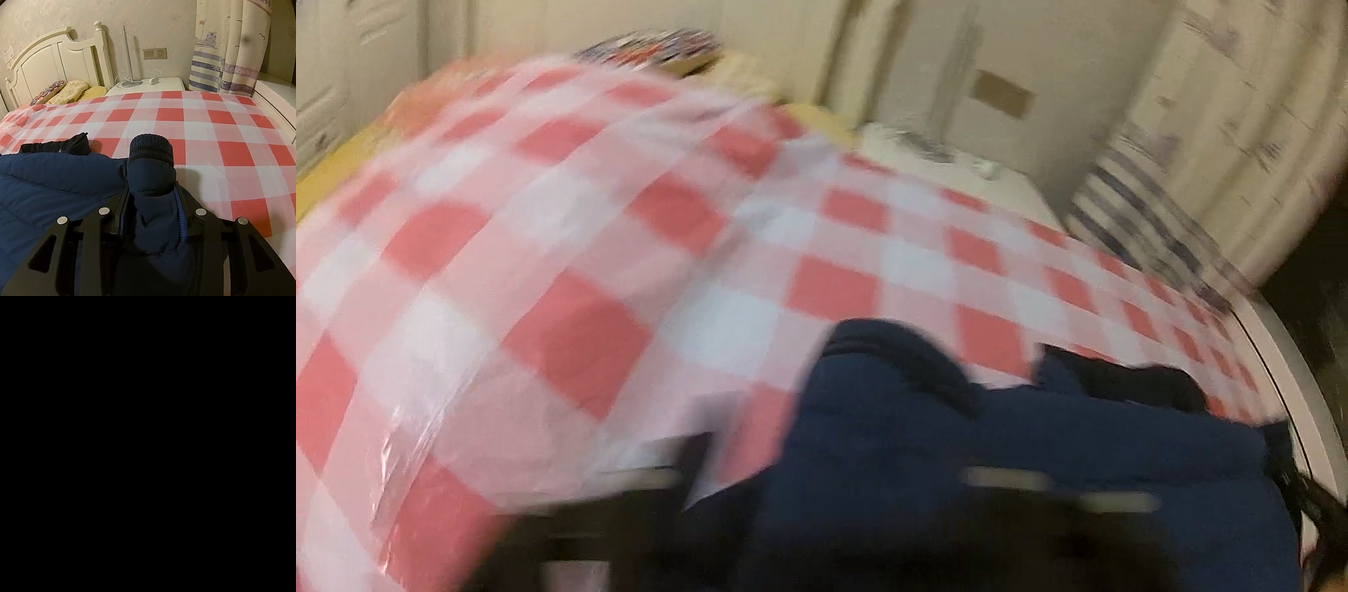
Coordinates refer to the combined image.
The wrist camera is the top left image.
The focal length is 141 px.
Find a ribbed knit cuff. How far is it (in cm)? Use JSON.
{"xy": [150, 148], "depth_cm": 11.9}
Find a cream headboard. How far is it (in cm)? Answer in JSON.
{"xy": [56, 56], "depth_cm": 75.8}
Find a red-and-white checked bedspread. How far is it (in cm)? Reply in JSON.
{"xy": [197, 127], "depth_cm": 24.4}
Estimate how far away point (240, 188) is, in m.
0.148
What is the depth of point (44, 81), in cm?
90.4
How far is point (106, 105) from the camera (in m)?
0.366
